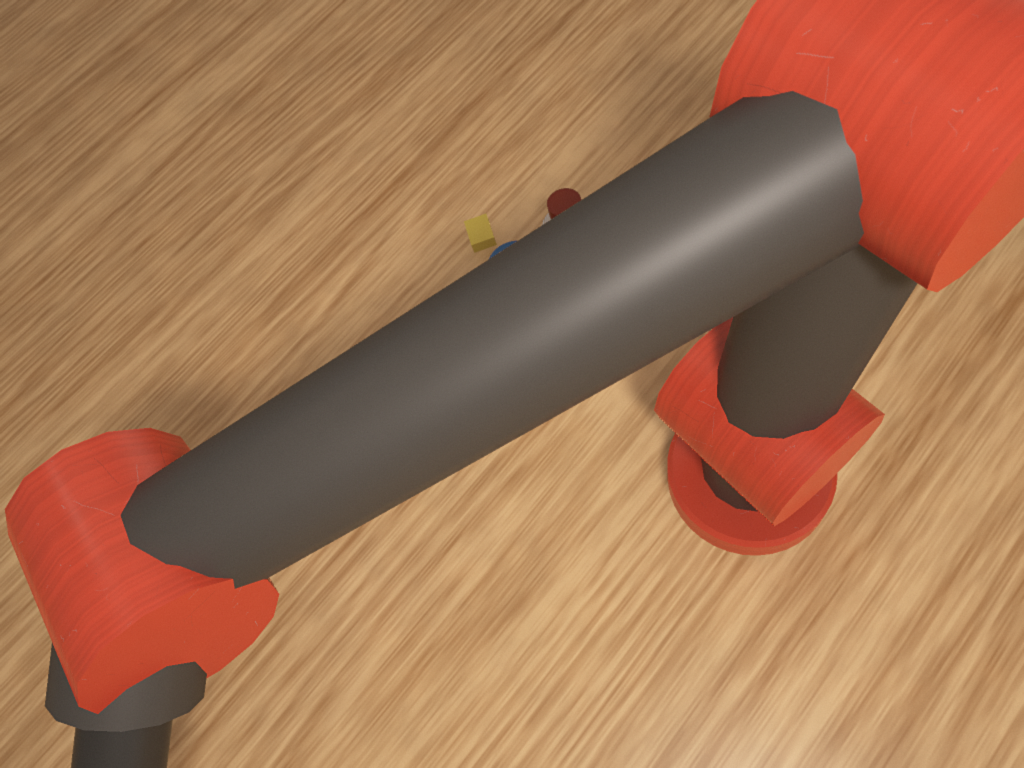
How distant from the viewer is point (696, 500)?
1.882 ft

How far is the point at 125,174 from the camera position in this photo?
0.930 metres

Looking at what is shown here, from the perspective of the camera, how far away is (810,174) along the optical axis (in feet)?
0.851

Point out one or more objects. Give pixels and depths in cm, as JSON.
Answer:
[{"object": "block", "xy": [480, 233], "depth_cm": 75.8}]

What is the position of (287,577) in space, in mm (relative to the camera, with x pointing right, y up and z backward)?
(-200, -172, -651)

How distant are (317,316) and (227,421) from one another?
0.140m

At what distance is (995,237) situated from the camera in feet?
0.951

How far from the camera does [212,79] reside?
3.209 feet

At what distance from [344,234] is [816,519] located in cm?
56.0

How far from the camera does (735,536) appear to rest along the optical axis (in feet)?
1.824

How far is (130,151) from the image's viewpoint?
3.108ft

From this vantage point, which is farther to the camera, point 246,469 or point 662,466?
point 662,466

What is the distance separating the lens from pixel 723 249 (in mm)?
271

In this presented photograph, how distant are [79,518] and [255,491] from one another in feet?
0.320

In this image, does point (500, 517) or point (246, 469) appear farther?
point (500, 517)

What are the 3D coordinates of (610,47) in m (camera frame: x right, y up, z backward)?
(0.115, 0.394, -0.856)

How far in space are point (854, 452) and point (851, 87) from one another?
0.303 metres

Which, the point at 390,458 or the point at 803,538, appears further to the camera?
the point at 803,538
